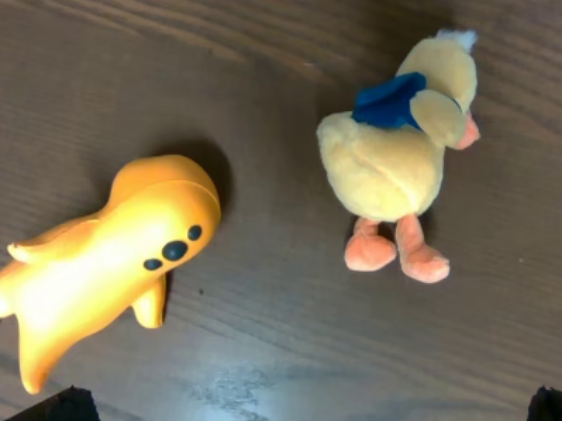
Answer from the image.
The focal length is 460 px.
(1) Would an arrow drawn from the gripper pointing toward the yellow plush duck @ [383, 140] aim to the left or right?
Solution: right
(2) If a spotlight sweeping sideways lit the yellow plush duck first and then the orange toy, which way was it moving, left or right?
Solution: left
(3) For someone looking through this camera's viewfinder, is the orange toy on their right or left?
Solution: left
(4) A scanner reads this picture one horizontal line at a time, beginning with the bottom line. Which of the yellow plush duck or the orange toy does it reach first?
Solution: the orange toy
